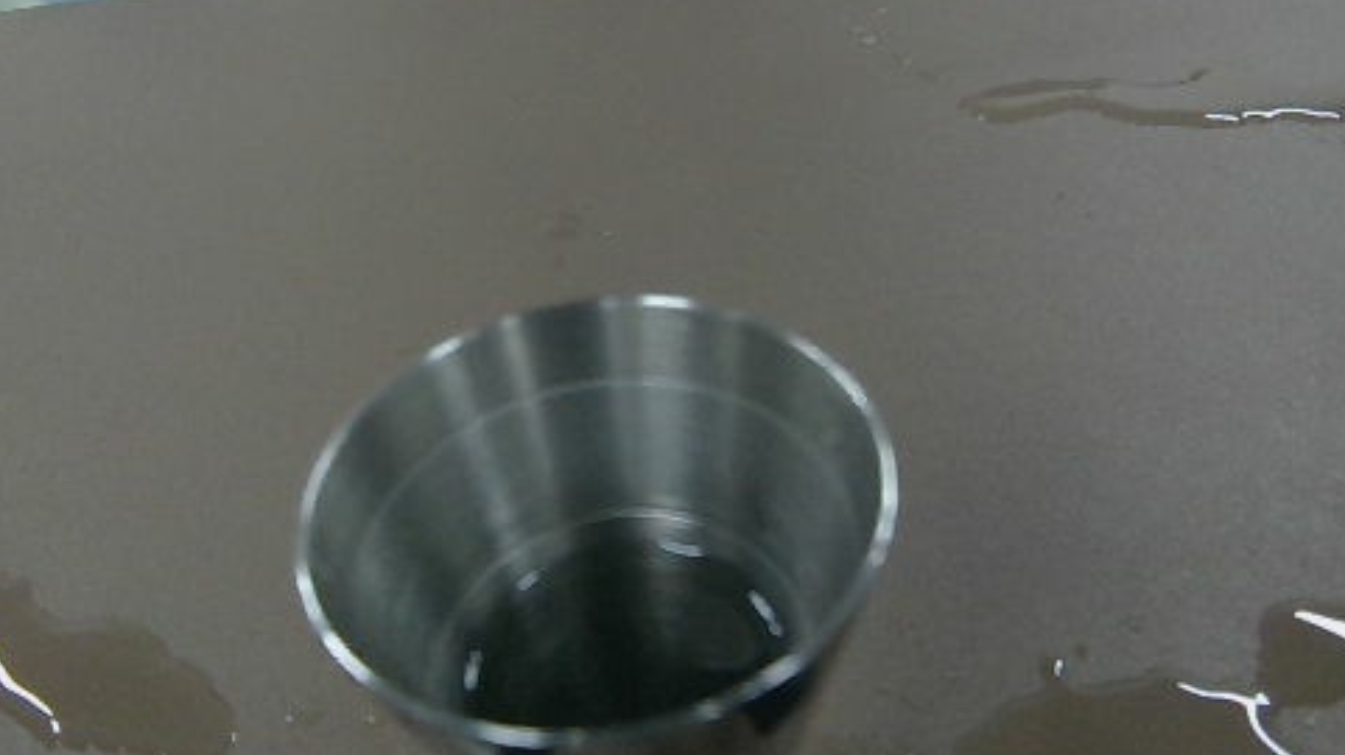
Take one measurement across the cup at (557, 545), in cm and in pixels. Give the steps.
Physical size ≈ 4.5 cm
Opposite edges: (336, 436), (817, 674)
Size in pixels = √((817 − 336)² + (674 − 436)²) = 537 px
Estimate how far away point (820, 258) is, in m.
0.32
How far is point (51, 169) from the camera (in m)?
0.40
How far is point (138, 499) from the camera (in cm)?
27.3
